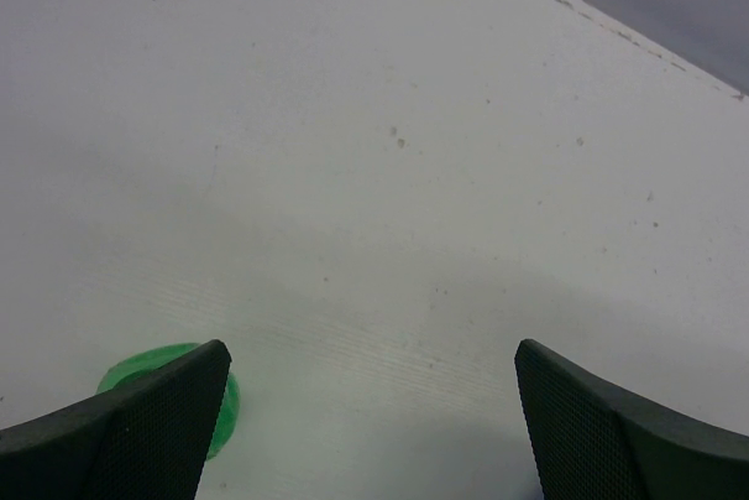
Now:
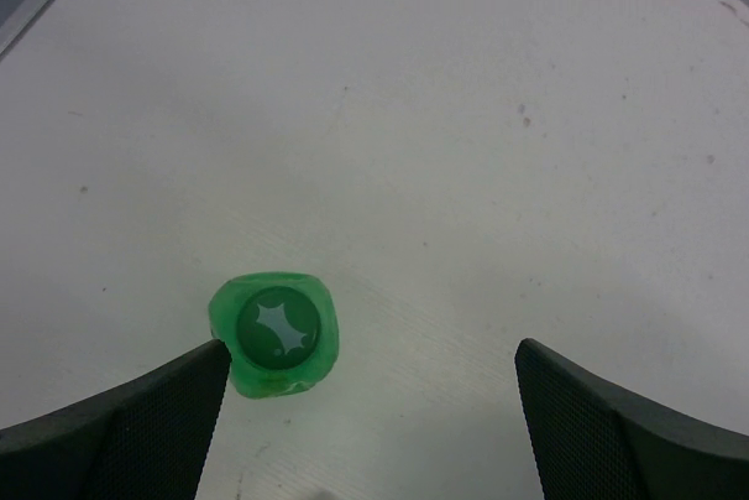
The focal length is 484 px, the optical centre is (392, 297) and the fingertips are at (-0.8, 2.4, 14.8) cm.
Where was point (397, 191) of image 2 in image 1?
[288, 234]
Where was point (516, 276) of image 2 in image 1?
[421, 290]
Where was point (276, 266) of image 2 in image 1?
[178, 334]
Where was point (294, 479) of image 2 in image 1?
out of view
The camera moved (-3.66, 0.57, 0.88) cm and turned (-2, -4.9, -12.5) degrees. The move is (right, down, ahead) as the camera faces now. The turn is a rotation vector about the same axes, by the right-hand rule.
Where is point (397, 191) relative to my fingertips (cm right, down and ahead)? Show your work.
Match in image 1: (288, 234)
Lens distortion: small
With the camera's turn undone = (288, 234) rotated by (2, 4.9, 12.5) degrees = (348, 201)
Parallax in x = 348 - 397 = -49 px
Pixels from centre = 348 - 392 = -44 px
Depth = (focal length × move right - pixels from centre × move ahead) / parallax = (484 × (-3.66) - (-44) × 0.88) / (-49) = (-1771.44 - (-38.72)) / (-49) = -1732.72 / (-49) = 35.4 cm
Right of the camera = (x - centre x) × depth / focal length = (397 - 392) × 35.4 / 484 = 0.4 cm
Down from the camera = (y - centre y) × depth / focal length = (191 - 297) × 35.4 / 484 = -7.8 cm
From the fingertips = (right, down, depth) - fingertips = (0.4, -7.8, 35.4) - (-0.8, 2.4, 14.8) = (1.2, -10.2, 20.6) cm
Between the fingers? no
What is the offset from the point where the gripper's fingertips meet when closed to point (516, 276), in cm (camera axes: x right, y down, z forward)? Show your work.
Match in image 1: (421, 290)
Lens distortion: small
With the camera's turn undone = (421, 290) rotated by (2, 4.9, 12.5) degrees = (465, 284)
Parallax in x = 465 - 516 = -51 px
Pixels from centre = 465 - 392 = 73 px
Depth = (focal length × move right - pixels from centre × move ahead) / parallax = (484 × (-3.66) - 73 × 0.88) / (-51) = (-1771.44 - 64.24) / (-51) = -1835.68 / (-51) = 36.0 cm
Right of the camera = (x - centre x) × depth / focal length = (516 - 392) × 36.0 / 484 = 9.2 cm
Down from the camera = (y - centre y) × depth / focal length = (276 - 297) × 36.0 / 484 = -1.6 cm
From the fingertips = (right, down, depth) - fingertips = (9.2, -1.6, 36.0) - (-0.8, 2.4, 14.8) = (10.0, -4.0, 21.2) cm
Between the fingers? no
